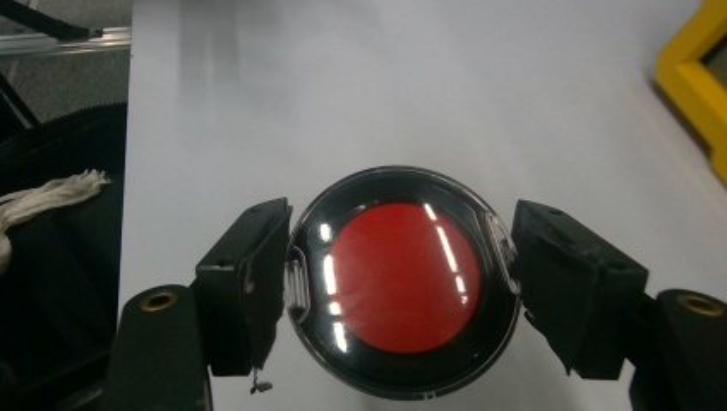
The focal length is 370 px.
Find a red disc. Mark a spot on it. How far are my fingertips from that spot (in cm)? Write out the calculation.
Where the fingertips would meet: at (392, 226), depth ≈ 11.2 cm
Red disc: at (400, 268), depth ≈ 8.0 cm
Forward = object depth − fingertip depth = 8.0 − 11.2 = -3.2 cm
Right of the fingertips ≈ -0.1 cm
Down from the fingertips ≈ 0.7 cm
Straight-line distance = √(forward² + right² + down²) = √((-3.2)² + (-0.1)² + 0.7²) = 3.3 cm
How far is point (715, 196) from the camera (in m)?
0.215
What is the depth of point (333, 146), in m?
0.220
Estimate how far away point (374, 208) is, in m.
0.086
